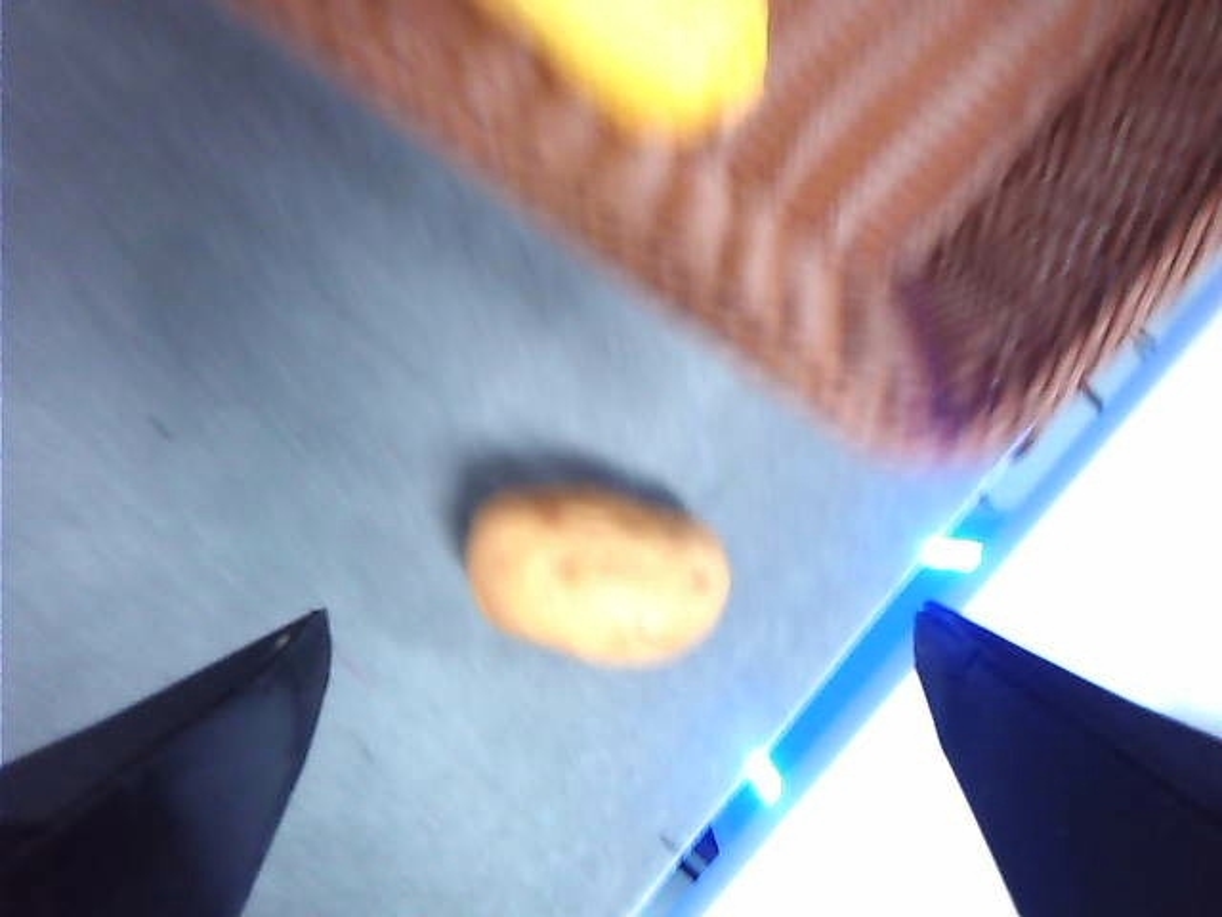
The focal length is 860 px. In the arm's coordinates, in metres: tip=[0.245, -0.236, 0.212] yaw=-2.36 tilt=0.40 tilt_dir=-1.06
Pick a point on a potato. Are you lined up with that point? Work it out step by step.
Potato: pixel (596, 575)
Where the gripper would land: (573, 553)
Error right in the image ~ 0.007 m
Error up in the image ~ -0.007 m
Image right, in the arm's axes = (cos(yaw), sin(yaw)) = (cos(-2.36), sin(-2.36)) = (-0.710, -0.704)
Image up, in the arm's axes = (-sin(yaw), cos(yaw)) = (0.704, -0.710)
Move = error right * image right + error up * image up = 0.007 * (-0.710, -0.704) + (-0.007) * (0.704, -0.710) = (-0.010, 0.000) m
New position = tip + move = (0.245, -0.236) + (-0.010, 0.000) = (0.235, -0.236) m
Length of the move = sqrt((-0.010)**2 + 0.000**2) = 0.010 m
Lined up (within 0.02 m)? 0.010 < 0.02, so yes
